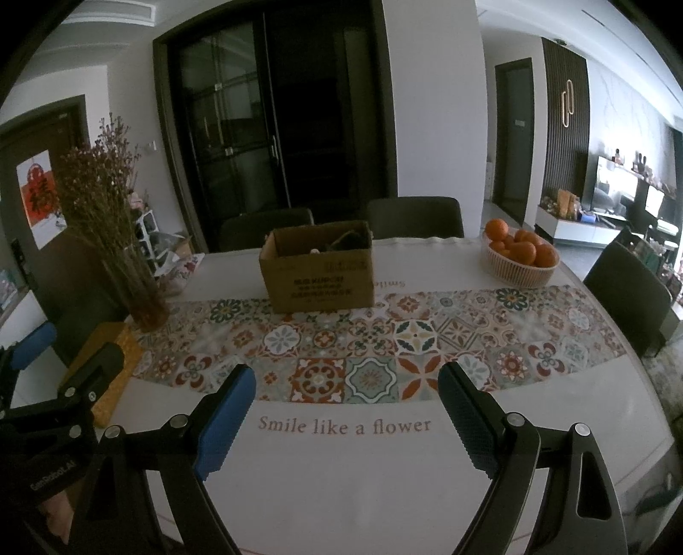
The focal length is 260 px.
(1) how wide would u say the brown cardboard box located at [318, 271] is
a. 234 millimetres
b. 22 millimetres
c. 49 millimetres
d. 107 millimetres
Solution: a
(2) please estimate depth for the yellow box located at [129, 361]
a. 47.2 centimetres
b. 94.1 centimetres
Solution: a
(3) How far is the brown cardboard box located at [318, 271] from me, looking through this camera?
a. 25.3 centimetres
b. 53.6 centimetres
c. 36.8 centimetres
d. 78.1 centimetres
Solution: b
